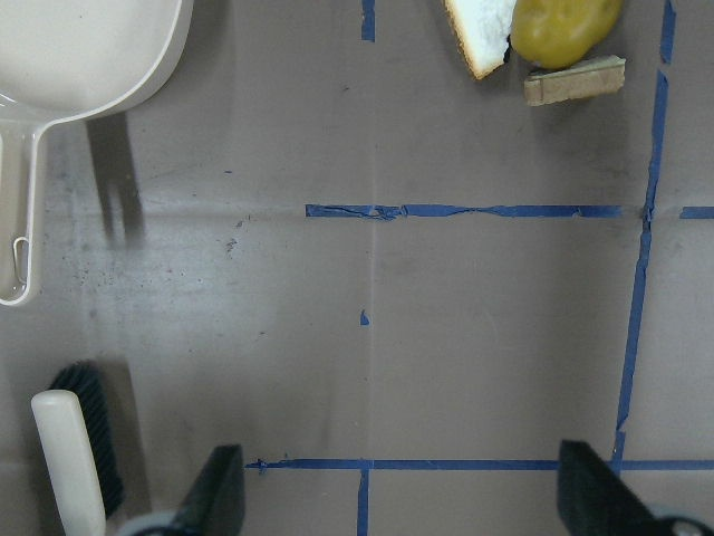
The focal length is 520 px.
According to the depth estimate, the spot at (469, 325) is 46.0 cm from the camera.
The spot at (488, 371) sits 46.9 cm from the camera.
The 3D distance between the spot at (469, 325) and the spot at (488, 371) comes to 4.7 cm.
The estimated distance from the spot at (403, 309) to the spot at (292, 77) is 21.5 cm.
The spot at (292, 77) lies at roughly 41.8 cm from the camera.
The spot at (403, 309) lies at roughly 45.7 cm from the camera.
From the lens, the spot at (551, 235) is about 44.2 cm away.
